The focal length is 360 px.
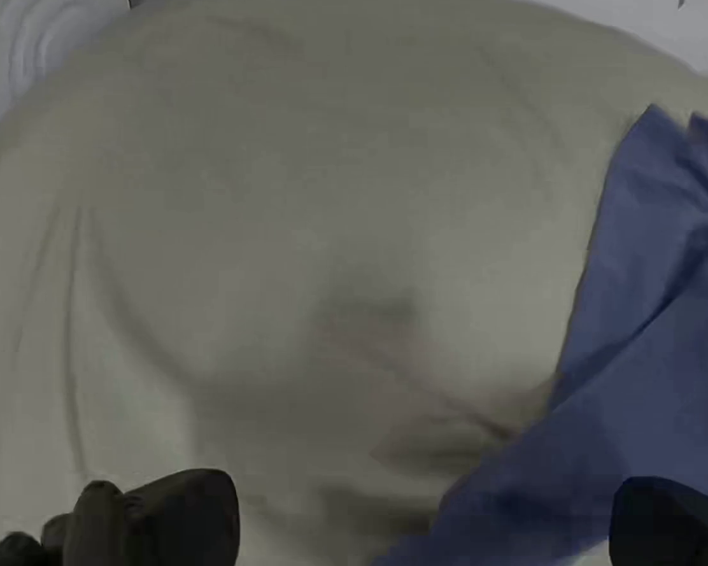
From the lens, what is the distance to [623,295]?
0.566 feet

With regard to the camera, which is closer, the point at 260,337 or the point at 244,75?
the point at 260,337

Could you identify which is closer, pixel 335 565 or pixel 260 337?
pixel 335 565

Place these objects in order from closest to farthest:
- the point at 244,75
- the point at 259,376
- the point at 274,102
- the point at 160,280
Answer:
the point at 259,376 < the point at 160,280 < the point at 274,102 < the point at 244,75

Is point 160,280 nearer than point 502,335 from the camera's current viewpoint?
No

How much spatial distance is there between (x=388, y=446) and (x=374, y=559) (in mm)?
49

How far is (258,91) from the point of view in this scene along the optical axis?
302 mm

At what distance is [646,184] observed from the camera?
0.226m

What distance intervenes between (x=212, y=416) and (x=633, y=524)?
16.3cm

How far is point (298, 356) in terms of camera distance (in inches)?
6.48

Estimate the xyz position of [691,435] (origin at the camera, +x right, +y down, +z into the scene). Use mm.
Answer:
(176, 81, 121)

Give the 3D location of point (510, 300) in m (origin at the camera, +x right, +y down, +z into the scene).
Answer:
(0.081, 0.009, 0.175)

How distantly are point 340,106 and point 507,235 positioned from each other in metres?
0.176

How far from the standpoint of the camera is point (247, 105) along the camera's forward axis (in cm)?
28.8

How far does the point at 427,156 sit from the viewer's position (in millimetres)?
240

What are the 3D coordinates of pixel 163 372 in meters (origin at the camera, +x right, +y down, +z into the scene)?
(-0.096, 0.041, 0.164)

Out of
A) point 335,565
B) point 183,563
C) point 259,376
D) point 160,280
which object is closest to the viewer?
point 183,563

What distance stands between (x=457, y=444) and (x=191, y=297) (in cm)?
15.2

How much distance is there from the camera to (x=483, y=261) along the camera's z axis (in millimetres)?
189

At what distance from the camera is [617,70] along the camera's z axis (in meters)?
0.403

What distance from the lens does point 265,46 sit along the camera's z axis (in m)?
0.374

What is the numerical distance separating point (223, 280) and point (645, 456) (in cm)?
23.5

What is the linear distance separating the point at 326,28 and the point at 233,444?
0.486 m
